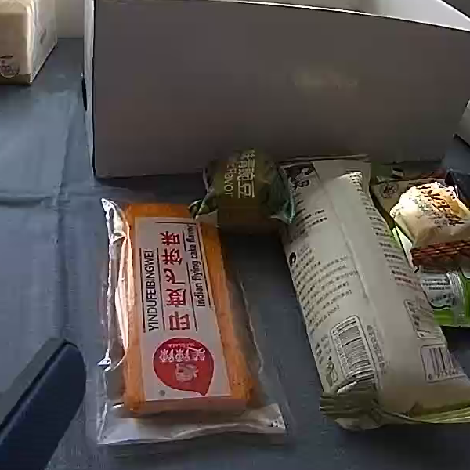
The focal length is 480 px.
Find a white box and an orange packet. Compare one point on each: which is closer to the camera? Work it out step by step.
White box: pixel (215, 46), depth ≈ 25.6 cm
Orange packet: pixel (185, 361), depth ≈ 19.2 cm
Compare the depths: 19.2 < 25.6
Answer: orange packet
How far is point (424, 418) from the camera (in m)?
0.179
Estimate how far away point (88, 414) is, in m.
0.173
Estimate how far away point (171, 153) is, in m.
0.295
